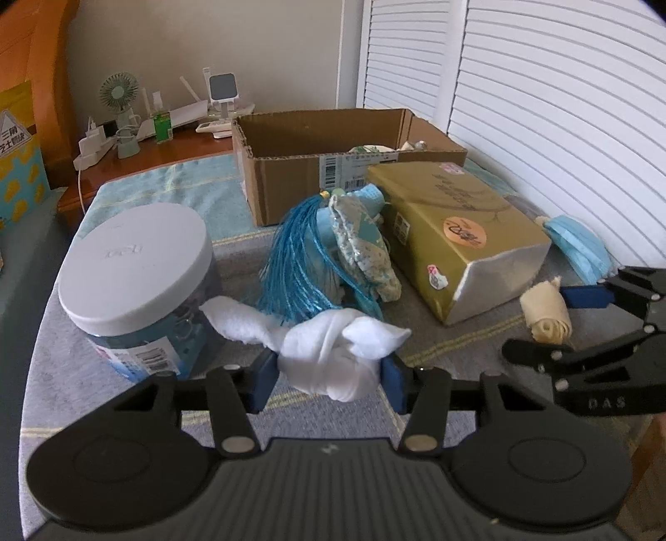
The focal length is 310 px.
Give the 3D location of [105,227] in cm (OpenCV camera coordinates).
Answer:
(-14.5, -3.4, 16.0)

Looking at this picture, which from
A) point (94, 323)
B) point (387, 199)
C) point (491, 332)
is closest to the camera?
point (94, 323)

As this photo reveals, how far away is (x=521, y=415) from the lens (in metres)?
0.062

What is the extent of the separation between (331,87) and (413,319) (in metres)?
0.920

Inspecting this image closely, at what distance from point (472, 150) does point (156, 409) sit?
21.61 inches

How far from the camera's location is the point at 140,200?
12.34 inches

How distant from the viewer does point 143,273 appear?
13.3cm

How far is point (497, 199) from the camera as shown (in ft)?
0.718

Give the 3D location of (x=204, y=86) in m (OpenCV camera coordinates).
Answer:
(-0.369, -0.565, 0.724)

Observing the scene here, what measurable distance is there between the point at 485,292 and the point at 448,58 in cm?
47.7

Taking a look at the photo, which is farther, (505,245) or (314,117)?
(314,117)

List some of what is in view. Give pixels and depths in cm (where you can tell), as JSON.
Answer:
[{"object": "cardboard box", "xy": [316, 175], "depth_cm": 25.1}, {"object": "knotted white cloth", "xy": [333, 354], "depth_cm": 13.0}, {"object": "grey checked blanket", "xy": [66, 388]}]

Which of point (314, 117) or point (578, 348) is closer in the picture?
point (578, 348)

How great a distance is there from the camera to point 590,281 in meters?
0.225

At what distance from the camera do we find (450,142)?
0.304 metres

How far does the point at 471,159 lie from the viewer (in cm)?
46.6

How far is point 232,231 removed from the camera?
0.271 m

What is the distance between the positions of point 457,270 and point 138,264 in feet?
0.579
